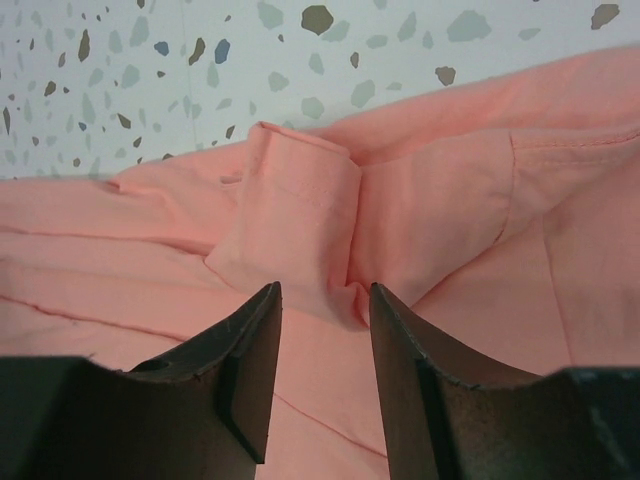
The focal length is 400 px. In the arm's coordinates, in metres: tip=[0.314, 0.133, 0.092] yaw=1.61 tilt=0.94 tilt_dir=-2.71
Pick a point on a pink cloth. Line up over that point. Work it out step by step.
Pink cloth: pixel (485, 199)
Spot straight below the gripper: (382, 276)
Gap right in the image ≈ 0.053 m
Gap up in the image ≈ 0.035 m
Image right, in the arm's axes = (cos(yaw), sin(yaw)) = (cos(1.61), sin(1.61)) = (-0.039, 0.999)
Image up, in the arm's axes = (-sin(yaw), cos(yaw)) = (-0.999, -0.039)
Move = gap right · image right + gap up · image up = 0.053 · (-0.039, 0.999) + 0.035 · (-0.999, -0.039) = (-0.037, 0.052) m
Goal = tip + move = (0.314, 0.133) + (-0.037, 0.052) = (0.277, 0.185) m
Length of the move = √((-0.037)² + 0.052²) = 0.064 m
Lined up already (within 0.02 m)? 0.064 ≥ 0.02, so no
